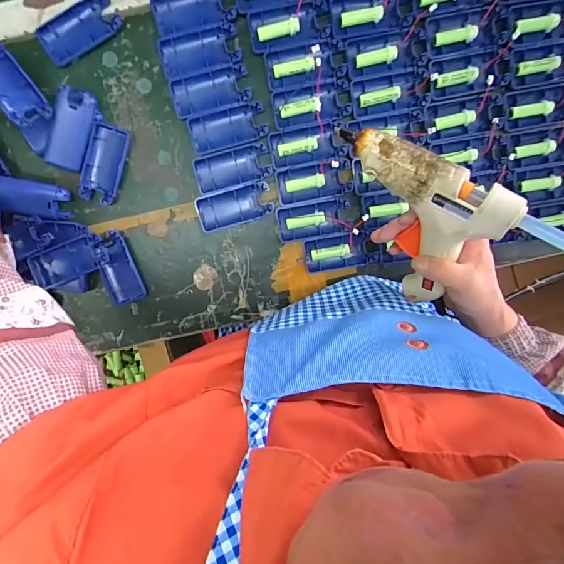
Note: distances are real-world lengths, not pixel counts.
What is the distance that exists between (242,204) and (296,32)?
21.0 cm

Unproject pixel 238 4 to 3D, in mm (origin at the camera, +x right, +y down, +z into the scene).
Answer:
(-50, -322, 439)

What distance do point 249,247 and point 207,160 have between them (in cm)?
12.0

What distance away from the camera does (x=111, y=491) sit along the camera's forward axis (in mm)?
203

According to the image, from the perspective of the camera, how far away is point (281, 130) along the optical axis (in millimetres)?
456

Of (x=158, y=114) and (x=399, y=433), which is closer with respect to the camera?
(x=399, y=433)

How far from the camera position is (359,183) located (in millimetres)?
472

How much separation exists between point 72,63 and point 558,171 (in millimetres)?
606

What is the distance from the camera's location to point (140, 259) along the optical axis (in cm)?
49.5

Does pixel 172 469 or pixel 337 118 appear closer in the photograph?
pixel 172 469

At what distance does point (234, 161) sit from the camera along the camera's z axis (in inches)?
18.60

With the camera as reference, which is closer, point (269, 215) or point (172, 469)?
point (172, 469)

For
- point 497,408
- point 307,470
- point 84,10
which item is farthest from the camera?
point 84,10

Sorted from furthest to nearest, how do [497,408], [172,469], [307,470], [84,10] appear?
1. [84,10]
2. [497,408]
3. [172,469]
4. [307,470]

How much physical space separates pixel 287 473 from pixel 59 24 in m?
0.539

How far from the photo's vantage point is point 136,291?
1.633 feet

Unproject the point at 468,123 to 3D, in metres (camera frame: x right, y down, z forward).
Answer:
(0.226, -0.192, 0.460)

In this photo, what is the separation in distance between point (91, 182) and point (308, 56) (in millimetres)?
306

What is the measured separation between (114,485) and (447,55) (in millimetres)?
534

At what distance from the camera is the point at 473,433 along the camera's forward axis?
23.8cm

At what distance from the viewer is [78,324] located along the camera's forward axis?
20.24 inches

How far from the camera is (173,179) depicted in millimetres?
482

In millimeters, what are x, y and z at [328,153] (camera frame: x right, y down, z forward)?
(58, -161, 474)
